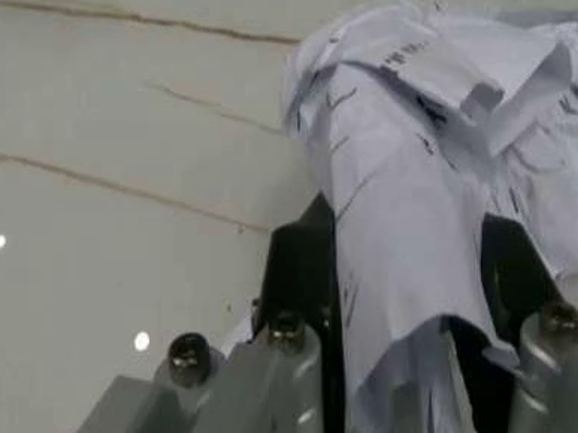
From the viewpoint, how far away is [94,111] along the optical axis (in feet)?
0.718

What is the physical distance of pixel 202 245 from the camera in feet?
0.540

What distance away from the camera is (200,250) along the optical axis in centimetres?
16.3

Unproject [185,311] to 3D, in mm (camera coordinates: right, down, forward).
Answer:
(-31, 21, 149)

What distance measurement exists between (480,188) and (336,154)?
0.142ft

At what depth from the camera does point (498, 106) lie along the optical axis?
132 millimetres

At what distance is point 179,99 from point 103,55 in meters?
0.056

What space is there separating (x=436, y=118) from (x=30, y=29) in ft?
0.772

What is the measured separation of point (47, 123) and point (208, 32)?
8.2cm

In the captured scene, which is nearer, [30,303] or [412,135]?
[412,135]

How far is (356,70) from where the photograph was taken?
0.457 feet

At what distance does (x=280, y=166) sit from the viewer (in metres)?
0.183

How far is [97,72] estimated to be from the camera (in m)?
0.238

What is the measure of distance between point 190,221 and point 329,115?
0.061m

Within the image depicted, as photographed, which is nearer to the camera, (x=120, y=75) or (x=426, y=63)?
(x=426, y=63)

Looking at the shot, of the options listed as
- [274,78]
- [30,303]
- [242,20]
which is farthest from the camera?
[242,20]

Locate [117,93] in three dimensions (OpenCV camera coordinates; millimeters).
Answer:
(-77, -42, 226)

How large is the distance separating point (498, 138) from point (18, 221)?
0.539 feet

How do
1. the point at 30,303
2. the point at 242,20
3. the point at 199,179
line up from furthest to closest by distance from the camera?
1. the point at 242,20
2. the point at 199,179
3. the point at 30,303

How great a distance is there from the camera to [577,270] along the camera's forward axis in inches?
5.33

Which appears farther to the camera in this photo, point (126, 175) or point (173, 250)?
point (126, 175)

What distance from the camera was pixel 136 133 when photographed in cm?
20.5

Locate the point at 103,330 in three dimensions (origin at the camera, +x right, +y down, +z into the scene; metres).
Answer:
(-0.054, 0.025, 0.149)
